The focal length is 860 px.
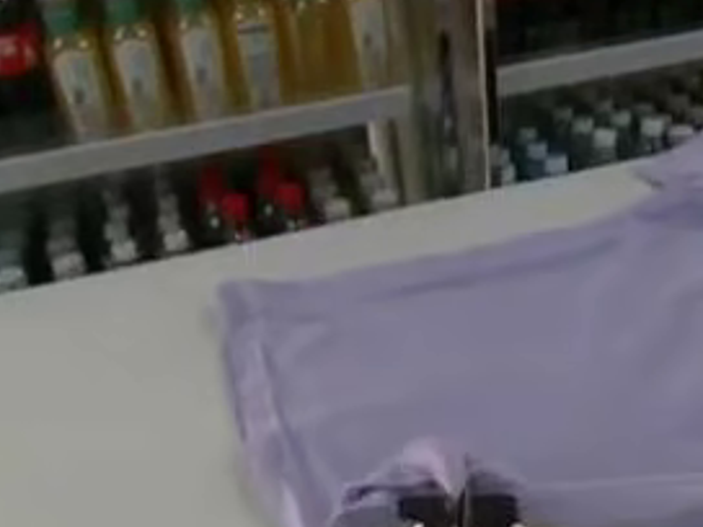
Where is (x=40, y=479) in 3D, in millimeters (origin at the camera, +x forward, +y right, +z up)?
(404, -145, -102)

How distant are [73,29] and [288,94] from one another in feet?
0.872

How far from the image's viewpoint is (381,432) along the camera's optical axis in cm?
40.1

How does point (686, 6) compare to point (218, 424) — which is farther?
point (686, 6)

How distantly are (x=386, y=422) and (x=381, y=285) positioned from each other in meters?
0.130

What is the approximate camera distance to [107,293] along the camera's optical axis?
55.7 centimetres

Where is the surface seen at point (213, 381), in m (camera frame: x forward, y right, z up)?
(0.461, -0.073, -0.063)

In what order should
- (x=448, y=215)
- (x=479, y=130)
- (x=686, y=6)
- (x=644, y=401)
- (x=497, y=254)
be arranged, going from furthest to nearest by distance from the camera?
(x=686, y=6) > (x=479, y=130) > (x=448, y=215) > (x=497, y=254) > (x=644, y=401)

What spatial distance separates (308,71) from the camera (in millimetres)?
1118

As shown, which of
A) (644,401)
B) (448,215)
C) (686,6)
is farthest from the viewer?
(686,6)

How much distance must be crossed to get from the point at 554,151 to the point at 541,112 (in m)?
0.072

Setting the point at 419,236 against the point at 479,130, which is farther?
the point at 479,130

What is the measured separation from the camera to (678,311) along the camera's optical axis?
0.464 metres

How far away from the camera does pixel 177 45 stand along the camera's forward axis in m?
1.058

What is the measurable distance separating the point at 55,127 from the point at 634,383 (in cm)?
84.8

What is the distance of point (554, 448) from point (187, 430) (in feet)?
0.587

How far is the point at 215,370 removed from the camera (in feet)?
1.535

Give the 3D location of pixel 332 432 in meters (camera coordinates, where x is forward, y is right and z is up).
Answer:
(0.405, -0.009, -0.081)

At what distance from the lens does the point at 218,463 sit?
1.316 ft

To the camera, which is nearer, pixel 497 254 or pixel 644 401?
pixel 644 401

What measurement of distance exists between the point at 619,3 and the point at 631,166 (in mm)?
653

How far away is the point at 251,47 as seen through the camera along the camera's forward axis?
1.075m

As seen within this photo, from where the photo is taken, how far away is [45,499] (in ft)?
1.284
